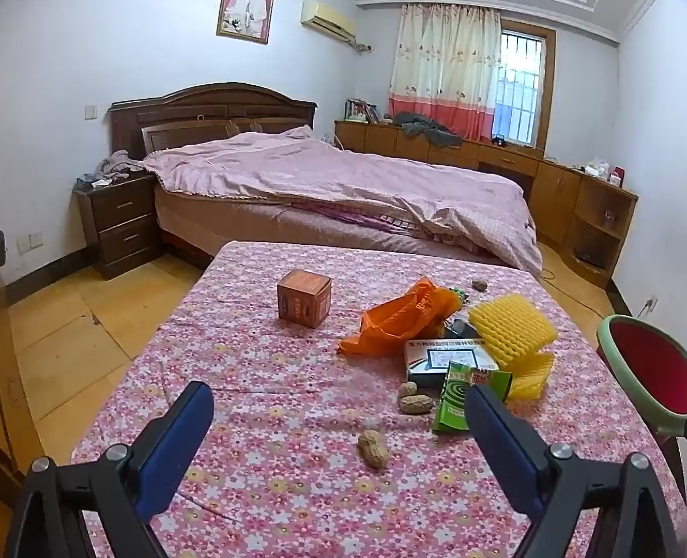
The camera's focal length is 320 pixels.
| the piled trash at (453, 345) distance from lens | 1.0 feet |
| the spot at pixel (275, 301) vs the spot at pixel (497, 147) closest | the spot at pixel (275, 301) |
| the piled trash at (453, 345) / the spot at pixel (497, 147) distance | 10.1 feet |
| estimated depth of the spot at pixel (201, 84) | 5.9 feet |
| far object the spot at pixel (496, 71) vs the spot at pixel (137, 331) | the spot at pixel (496, 71) |
| sensor-to-spot at pixel (177, 241) distance | 5.2 feet |
| the spot at pixel (377, 120) camera depth | 11.2 feet |
